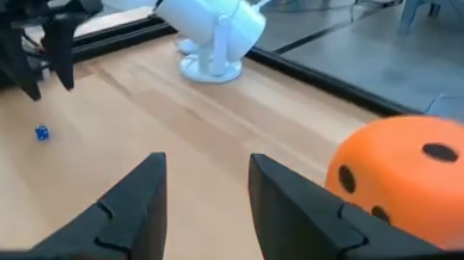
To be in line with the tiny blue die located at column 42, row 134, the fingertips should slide 7.3 in left.
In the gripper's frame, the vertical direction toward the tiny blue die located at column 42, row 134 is down.
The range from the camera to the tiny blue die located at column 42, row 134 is 19.8 in.
